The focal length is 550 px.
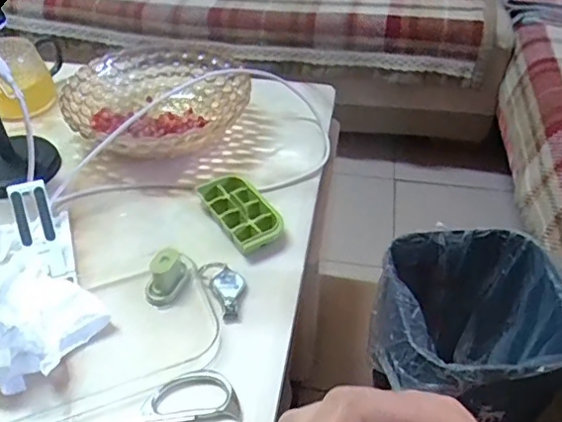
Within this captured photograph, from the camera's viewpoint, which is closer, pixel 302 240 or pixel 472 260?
pixel 302 240

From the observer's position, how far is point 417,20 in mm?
1124

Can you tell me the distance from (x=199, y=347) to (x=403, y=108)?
3.314 feet

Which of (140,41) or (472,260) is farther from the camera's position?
(140,41)

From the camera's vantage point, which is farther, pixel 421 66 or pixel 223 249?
pixel 421 66

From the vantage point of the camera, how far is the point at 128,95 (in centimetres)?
76.4

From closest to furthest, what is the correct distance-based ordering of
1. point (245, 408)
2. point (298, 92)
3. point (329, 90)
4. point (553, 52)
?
point (245, 408) → point (298, 92) → point (329, 90) → point (553, 52)

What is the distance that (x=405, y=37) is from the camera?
3.830 ft

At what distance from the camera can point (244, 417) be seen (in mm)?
443

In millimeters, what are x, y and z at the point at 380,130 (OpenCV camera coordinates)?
(275, -223, 1529)

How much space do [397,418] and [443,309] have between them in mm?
701

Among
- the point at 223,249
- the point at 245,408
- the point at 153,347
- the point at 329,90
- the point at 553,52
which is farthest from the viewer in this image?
the point at 553,52

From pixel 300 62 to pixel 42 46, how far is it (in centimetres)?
56.4

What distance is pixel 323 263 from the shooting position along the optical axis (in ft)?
3.78

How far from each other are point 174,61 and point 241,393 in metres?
0.50

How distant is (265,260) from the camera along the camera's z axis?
1.877ft

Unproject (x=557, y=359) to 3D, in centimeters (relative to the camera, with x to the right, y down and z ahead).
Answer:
(32.2, 17.2, 64.3)

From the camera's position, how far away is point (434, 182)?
1.44 meters

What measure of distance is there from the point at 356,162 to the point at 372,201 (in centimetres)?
12.8

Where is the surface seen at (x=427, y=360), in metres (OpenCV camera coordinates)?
(0.171, 0.174, 0.644)

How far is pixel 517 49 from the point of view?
46.12 inches

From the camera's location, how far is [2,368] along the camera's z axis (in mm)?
451

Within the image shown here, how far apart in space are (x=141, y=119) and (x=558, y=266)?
1.967ft
